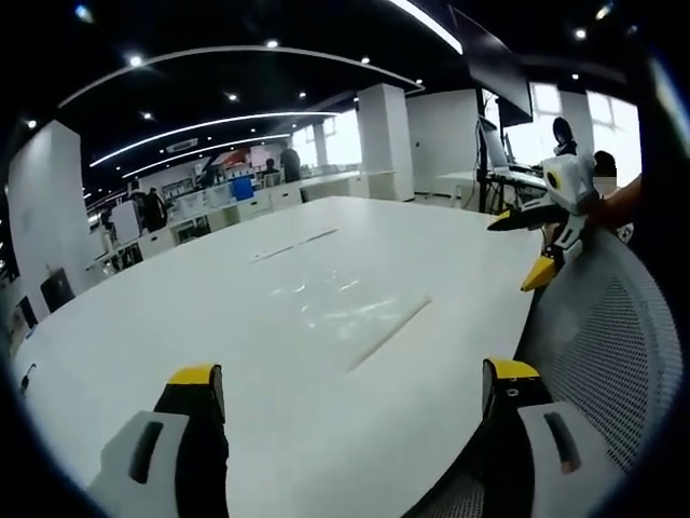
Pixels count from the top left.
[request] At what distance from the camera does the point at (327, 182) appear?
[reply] The point at (327, 182) sits about 3235 millimeters away.
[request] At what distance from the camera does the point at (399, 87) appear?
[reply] The point at (399, 87) sits about 4150 millimeters away.
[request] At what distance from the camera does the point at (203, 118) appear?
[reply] The point at (203, 118) sits about 3843 millimeters away.
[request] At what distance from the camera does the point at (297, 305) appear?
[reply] The point at (297, 305) sits about 373 millimeters away.
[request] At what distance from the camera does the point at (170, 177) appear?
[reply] The point at (170, 177) sits about 4621 millimeters away.
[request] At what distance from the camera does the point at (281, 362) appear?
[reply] The point at (281, 362) sits about 260 millimeters away.
